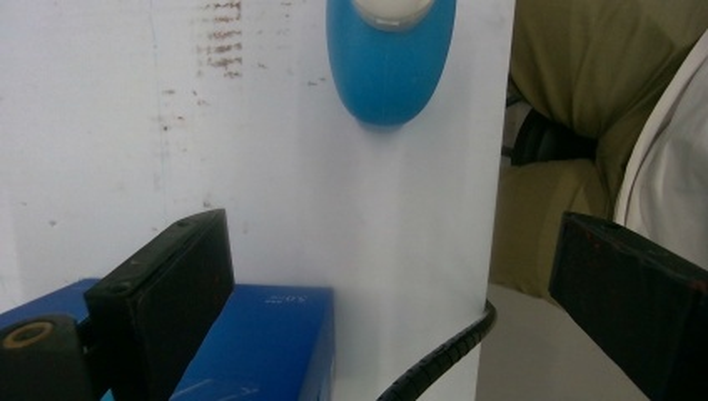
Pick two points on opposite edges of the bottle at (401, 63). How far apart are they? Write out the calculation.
Physical span: about 4.8 cm
Opposite edges: (331, 63), (445, 63)
Span in pixels = 445 - 331 = 114 px
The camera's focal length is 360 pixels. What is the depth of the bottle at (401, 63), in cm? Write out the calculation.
Depth = focal length * physical span / span in pixels = 360 * 4.8 / 114 = 15.2 cm
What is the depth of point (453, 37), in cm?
29.8
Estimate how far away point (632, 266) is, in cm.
7.1
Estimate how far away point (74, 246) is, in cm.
34.6
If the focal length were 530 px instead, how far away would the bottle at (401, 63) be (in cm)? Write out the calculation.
Depth = focal length * physical span / span in pixels = 530 * 4.8 / 114 = 22.3 cm
